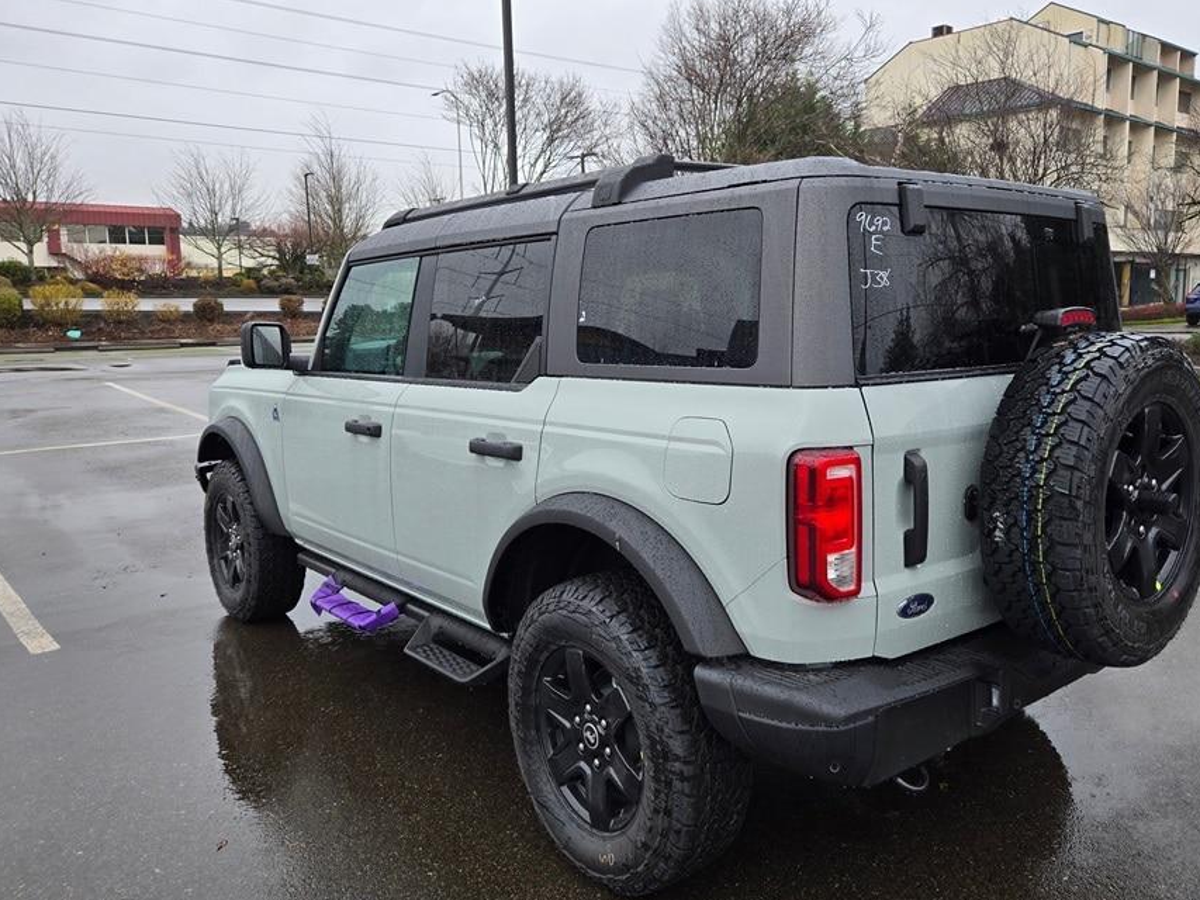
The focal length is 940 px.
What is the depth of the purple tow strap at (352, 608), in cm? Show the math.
Endpoints: (315, 589), (394, 623)
Actual size ≈ 35.1 cm
Apparent size = √((394 - 315)² + (623 - 589)²) = 86 px
Depth = focal length × actual size / apparent size = 940 × 35.1 / 86 = 383.7 cm
